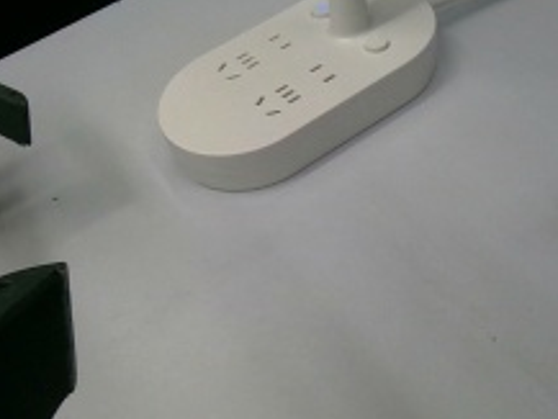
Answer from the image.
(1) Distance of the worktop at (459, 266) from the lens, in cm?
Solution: 26.1 cm
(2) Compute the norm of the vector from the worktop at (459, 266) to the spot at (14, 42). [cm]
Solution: 44.8 cm
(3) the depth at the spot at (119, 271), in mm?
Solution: 301 mm
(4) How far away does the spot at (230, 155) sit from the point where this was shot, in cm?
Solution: 29.6 cm
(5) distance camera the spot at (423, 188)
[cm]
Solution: 29.5 cm
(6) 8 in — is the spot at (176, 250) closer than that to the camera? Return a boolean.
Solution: false
